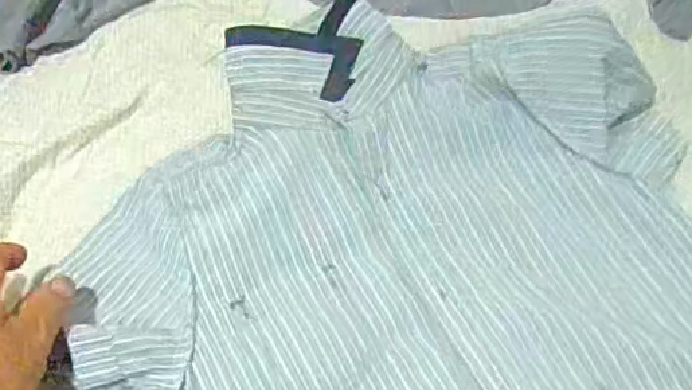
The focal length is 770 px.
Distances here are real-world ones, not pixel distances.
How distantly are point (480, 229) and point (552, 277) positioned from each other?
5.4cm

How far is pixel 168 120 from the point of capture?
56.5 centimetres

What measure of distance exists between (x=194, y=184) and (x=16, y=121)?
15.9 centimetres

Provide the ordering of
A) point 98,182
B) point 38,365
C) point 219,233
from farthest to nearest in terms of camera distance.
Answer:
point 98,182 → point 219,233 → point 38,365

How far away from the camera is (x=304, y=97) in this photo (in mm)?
538

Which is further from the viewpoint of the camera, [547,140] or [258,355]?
[547,140]

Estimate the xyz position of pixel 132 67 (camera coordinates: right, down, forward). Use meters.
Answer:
(-0.166, -0.099, 0.590)

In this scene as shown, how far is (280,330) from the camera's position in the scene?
45.4cm

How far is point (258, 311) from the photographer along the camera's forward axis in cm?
46.0

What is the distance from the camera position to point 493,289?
47.9 cm

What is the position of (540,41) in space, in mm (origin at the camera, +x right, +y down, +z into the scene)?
(135, -107, 535)

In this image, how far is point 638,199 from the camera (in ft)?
1.679

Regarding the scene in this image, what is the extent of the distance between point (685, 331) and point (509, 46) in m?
0.216

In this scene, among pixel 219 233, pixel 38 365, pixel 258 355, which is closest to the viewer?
pixel 38 365

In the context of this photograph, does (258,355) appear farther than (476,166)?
No

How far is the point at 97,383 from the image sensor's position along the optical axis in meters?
0.416

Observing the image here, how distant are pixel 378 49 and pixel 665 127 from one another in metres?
0.210

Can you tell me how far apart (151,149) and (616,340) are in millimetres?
335

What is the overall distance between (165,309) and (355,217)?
0.441ft

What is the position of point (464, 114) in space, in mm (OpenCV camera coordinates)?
(83, -56, 544)

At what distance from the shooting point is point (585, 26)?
0.540 m

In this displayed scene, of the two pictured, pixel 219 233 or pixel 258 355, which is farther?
pixel 219 233

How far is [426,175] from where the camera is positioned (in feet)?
1.718
